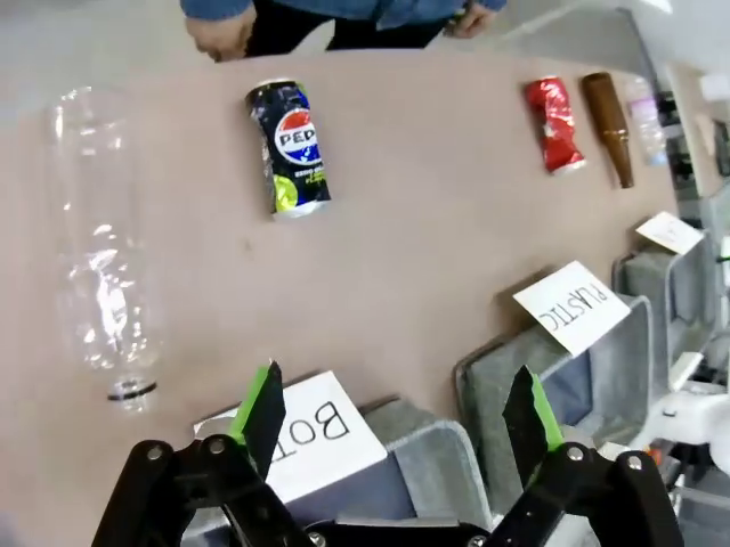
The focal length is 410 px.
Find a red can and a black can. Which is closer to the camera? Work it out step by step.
Red can: pixel (553, 124), depth ~ 47.1 cm
Black can: pixel (288, 145), depth ~ 31.1 cm
Compare the depths: 31.1 < 47.1
Answer: black can
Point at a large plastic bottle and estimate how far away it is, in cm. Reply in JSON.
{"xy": [98, 228], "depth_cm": 28.7}
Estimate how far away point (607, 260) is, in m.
0.571
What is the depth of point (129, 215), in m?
0.299
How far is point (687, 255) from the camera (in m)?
0.659
